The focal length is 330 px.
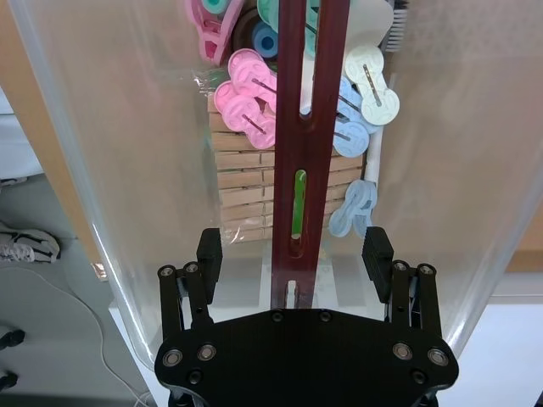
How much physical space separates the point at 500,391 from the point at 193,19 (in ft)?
1.694

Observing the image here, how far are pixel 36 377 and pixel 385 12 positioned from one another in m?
1.939

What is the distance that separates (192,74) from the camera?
24.4 cm

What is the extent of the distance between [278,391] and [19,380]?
1.969 meters

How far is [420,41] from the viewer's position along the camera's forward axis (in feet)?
0.765

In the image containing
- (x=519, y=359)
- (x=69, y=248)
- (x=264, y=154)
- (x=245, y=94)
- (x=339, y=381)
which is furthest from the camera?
(x=69, y=248)

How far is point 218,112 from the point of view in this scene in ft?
0.789

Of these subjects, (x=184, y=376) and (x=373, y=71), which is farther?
(x=373, y=71)

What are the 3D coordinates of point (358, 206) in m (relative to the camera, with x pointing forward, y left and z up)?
(0.274, -0.073, -0.002)

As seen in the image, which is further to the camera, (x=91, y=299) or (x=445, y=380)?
(x=91, y=299)

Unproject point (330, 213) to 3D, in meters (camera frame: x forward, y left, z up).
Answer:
(0.295, -0.054, -0.008)

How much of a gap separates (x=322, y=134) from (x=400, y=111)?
0.596 ft

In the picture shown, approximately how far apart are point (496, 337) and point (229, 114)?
1.196 feet

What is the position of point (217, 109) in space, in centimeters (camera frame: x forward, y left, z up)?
(23.8, 3.7, 6.7)

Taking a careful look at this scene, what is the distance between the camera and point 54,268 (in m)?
1.124

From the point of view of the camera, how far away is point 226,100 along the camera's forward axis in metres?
0.221

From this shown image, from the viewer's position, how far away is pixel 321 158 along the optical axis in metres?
0.118

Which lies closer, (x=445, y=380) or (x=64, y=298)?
(x=445, y=380)

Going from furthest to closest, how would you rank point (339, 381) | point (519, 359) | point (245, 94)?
point (519, 359)
point (245, 94)
point (339, 381)

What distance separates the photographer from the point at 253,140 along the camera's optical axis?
23.5 centimetres

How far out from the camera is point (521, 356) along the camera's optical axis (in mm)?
366

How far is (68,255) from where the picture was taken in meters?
1.089

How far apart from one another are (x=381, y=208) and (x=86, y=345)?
145.5cm
